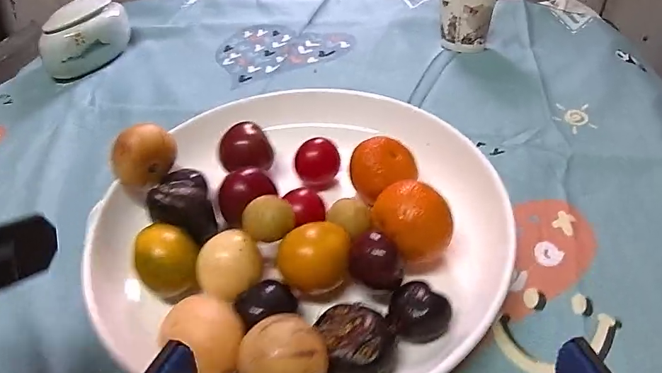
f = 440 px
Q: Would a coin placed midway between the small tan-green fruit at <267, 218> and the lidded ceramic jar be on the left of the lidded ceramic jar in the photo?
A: no
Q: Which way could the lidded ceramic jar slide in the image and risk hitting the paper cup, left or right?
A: right
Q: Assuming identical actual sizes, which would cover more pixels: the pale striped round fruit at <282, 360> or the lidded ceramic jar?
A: the pale striped round fruit
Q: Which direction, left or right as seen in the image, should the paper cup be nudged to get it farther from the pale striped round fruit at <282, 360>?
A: right
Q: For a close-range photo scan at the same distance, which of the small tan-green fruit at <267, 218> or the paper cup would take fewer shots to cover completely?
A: the small tan-green fruit
